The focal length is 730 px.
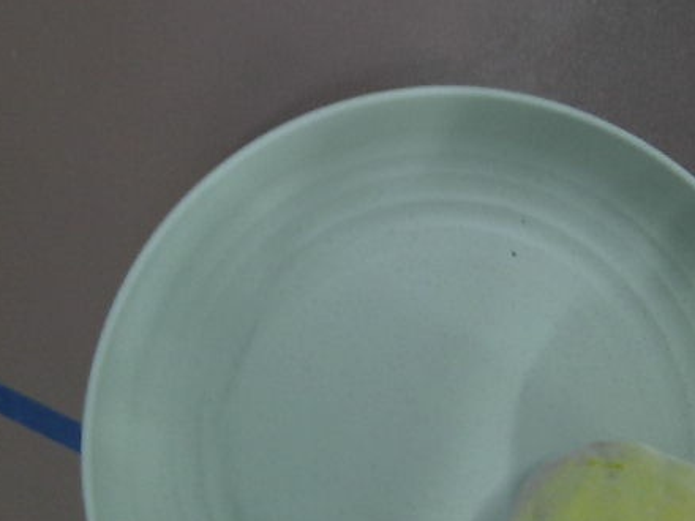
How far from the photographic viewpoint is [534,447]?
252 mm

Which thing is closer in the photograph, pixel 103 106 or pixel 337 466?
pixel 337 466

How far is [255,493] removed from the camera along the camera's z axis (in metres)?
0.259

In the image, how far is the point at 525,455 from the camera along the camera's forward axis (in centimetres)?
25.2

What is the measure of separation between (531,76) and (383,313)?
10.2cm

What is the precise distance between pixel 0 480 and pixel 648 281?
0.810 ft

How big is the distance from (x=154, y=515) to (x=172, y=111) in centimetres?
14.6

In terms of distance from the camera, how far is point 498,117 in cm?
24.1

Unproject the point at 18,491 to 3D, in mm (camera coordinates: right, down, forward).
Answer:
(-123, 87, 276)

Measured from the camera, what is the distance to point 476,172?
0.251 m

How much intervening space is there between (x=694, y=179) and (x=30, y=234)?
0.785 feet

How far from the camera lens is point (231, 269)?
10.14 inches

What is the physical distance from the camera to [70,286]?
0.278 metres

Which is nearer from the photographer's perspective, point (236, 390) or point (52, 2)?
point (236, 390)

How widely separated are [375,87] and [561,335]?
0.369 feet

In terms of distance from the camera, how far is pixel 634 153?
0.778ft

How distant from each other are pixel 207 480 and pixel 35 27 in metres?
0.184

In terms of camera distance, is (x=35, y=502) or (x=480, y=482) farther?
(x=35, y=502)

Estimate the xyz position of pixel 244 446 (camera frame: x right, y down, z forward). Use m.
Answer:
(-0.037, 0.066, 0.260)

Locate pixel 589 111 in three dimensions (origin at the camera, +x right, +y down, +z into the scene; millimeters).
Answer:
(88, -54, 261)

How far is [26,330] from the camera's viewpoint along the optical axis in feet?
0.916
